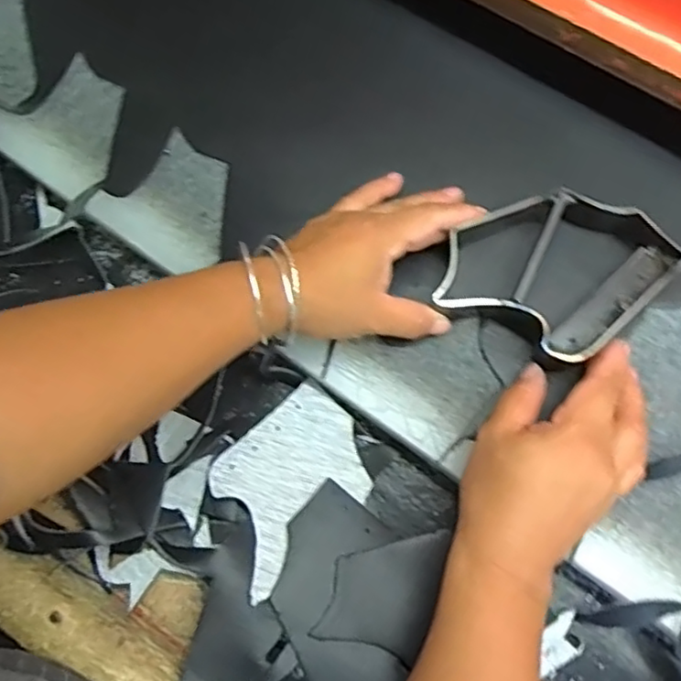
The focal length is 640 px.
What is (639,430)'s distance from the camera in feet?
1.224

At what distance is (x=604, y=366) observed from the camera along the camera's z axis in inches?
14.46

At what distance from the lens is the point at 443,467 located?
40.6 cm

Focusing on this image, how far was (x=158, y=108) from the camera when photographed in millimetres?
473

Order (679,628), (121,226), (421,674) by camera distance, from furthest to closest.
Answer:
(121,226), (679,628), (421,674)

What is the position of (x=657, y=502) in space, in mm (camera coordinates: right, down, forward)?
(194, 99, 394)

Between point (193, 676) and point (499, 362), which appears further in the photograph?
point (499, 362)

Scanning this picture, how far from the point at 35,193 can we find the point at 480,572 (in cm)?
42.0

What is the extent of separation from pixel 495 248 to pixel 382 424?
5.59 inches

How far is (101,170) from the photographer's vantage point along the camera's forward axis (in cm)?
46.5

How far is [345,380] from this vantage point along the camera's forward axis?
42.0 centimetres

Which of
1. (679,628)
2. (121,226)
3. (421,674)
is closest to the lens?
(421,674)

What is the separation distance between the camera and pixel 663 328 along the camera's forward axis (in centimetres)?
41.9

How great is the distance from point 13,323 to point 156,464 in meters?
0.146

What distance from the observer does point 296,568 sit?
405 millimetres

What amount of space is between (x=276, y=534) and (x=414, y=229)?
0.211 m

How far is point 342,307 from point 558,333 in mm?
137

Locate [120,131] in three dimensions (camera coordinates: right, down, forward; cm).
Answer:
(-16.1, -15.3, 47.1)

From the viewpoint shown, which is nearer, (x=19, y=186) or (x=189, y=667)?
(x=189, y=667)

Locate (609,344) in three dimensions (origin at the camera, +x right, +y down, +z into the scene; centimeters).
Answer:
(16.0, 0.2, 38.2)

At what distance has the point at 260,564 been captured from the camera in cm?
40.1

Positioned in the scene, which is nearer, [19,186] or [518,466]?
[518,466]

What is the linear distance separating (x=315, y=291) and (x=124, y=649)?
0.233 m
